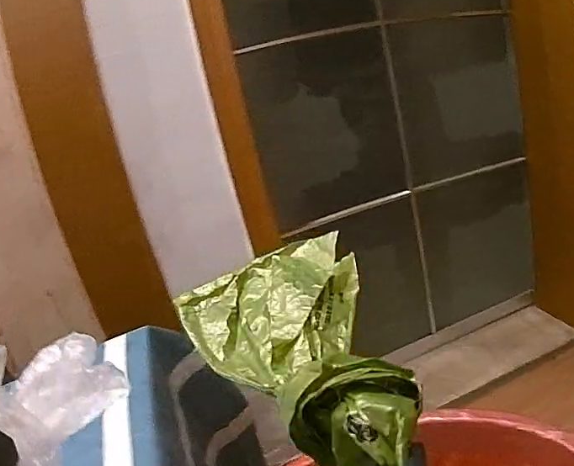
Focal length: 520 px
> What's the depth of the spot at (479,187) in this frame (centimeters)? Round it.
156
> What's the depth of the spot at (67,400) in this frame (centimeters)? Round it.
19
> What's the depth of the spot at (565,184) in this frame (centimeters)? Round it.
141
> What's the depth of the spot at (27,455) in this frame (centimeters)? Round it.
16
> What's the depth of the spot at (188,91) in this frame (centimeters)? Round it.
98
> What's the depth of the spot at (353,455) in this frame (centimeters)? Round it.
11
